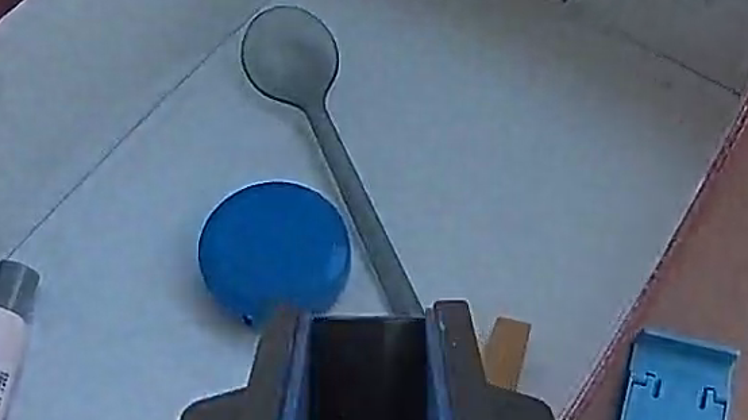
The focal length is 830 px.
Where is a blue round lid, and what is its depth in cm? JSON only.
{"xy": [274, 246], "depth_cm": 26.7}
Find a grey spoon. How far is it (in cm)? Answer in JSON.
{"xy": [289, 50], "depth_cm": 32.1}
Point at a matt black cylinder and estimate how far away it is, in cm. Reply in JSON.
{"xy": [363, 361], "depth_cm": 11.2}
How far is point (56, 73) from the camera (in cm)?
25.6
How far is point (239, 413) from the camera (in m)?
0.093
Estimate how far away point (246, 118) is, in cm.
31.4
